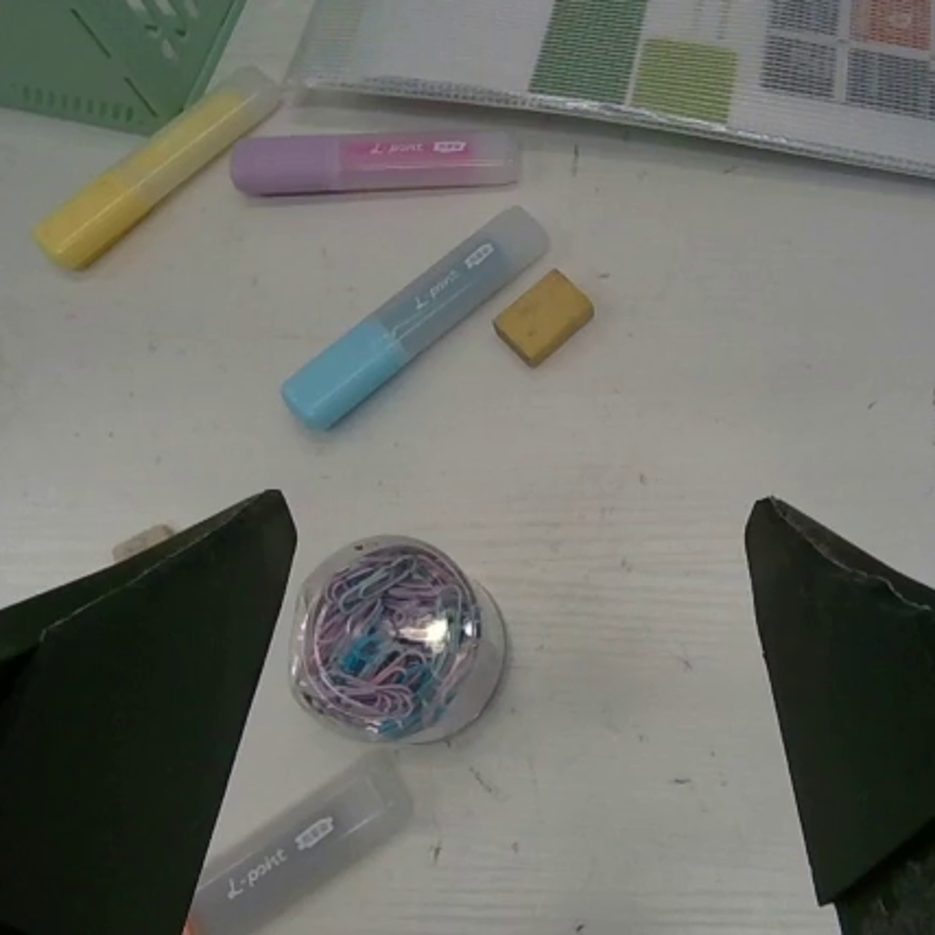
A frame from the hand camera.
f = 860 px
Which side of the yellow highlighter near (103, 212), right or left in the camera view, faces away from the purple highlighter near (298, 164)?
=> Left
Would the purple highlighter near (298, 164) be on the left or right hand side of a person facing the camera head-on?
=> Right
What sign is the yellow highlighter near (103, 212)'s horizontal offset from centre if leftward counts as positive, positive or negative?
=> Positive
